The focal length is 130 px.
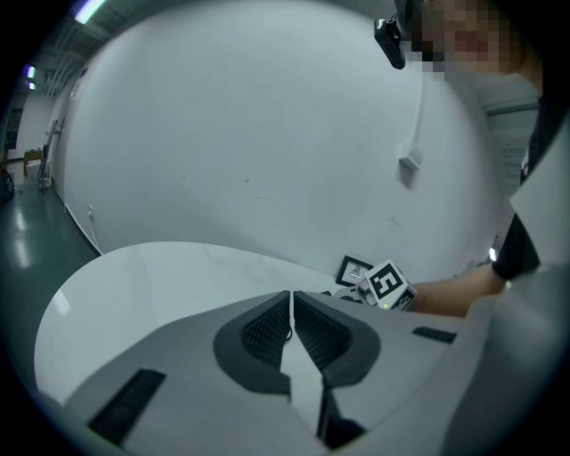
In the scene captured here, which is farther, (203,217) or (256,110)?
(203,217)

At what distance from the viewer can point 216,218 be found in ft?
1.526

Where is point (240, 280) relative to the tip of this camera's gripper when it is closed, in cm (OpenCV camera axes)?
(-12.6, 8.2, 21.0)

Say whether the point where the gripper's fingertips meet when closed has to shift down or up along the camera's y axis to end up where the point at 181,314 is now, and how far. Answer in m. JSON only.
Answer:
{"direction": "down", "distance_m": 0.099}

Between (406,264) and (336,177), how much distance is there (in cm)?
56.6

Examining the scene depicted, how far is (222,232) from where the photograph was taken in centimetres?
47.9

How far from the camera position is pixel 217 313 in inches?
2.53

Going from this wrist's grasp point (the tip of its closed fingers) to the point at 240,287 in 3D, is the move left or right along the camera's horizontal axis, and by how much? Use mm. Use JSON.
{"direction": "left", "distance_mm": 117}

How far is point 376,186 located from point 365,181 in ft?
0.165

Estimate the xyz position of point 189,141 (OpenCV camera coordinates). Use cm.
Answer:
(-36.2, -32.1, 38.7)

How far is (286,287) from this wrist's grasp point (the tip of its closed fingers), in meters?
0.282

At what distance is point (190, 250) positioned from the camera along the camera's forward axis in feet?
1.072

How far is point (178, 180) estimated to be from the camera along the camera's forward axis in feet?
1.394

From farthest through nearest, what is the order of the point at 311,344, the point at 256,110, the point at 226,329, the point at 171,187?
the point at 171,187 → the point at 256,110 → the point at 311,344 → the point at 226,329

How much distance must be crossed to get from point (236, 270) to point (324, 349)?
327mm

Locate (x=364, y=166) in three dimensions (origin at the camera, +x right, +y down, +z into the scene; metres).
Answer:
(0.278, -0.213, 0.415)

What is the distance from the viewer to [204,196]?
17.47 inches

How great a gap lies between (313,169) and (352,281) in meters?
0.460

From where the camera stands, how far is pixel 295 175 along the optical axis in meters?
0.428

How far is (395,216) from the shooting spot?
46.1 centimetres

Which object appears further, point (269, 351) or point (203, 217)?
point (203, 217)

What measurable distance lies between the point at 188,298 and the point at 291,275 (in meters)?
0.301

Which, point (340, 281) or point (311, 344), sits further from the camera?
point (340, 281)

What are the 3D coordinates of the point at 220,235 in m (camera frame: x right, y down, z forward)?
(-0.251, 0.033, 0.481)

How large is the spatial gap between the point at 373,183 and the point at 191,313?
2.063 feet

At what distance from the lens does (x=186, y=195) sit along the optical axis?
44.1 cm

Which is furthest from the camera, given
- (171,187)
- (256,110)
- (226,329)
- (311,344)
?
(171,187)
